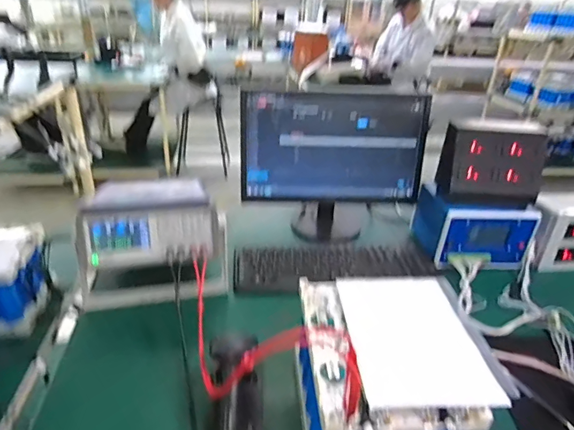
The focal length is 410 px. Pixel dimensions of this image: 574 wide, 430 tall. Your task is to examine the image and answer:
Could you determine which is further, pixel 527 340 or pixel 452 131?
pixel 452 131

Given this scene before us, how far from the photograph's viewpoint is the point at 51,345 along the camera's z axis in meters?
0.872

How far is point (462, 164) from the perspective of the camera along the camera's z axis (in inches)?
33.81

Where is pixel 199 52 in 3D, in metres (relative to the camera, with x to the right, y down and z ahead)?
(-0.543, -1.018, 2.544)

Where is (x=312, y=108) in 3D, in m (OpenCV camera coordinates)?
(0.057, -0.240, 0.914)

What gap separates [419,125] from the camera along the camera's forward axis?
3.087ft

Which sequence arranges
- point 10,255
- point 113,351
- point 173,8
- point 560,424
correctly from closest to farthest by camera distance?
point 560,424 → point 113,351 → point 10,255 → point 173,8

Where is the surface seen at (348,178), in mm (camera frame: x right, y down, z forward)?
(150, -90, 997)

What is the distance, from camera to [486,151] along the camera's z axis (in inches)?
33.15

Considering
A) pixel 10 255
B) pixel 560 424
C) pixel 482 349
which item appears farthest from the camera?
pixel 10 255

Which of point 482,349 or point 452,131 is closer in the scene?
point 482,349

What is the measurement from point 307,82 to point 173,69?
88.6 cm

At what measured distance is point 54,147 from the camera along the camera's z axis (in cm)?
251.5

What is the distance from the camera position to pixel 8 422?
0.713 meters

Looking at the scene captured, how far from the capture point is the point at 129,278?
0.872 m

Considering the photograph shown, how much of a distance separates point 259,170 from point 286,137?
105 mm

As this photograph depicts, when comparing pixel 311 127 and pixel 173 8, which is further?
pixel 173 8

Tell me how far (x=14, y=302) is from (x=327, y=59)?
2336 mm

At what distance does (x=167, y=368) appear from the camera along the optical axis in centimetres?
67.3

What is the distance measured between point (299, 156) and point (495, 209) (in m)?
0.444

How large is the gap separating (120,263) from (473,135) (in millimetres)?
732

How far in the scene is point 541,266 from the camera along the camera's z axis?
0.915 metres

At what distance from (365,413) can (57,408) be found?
18.47 inches
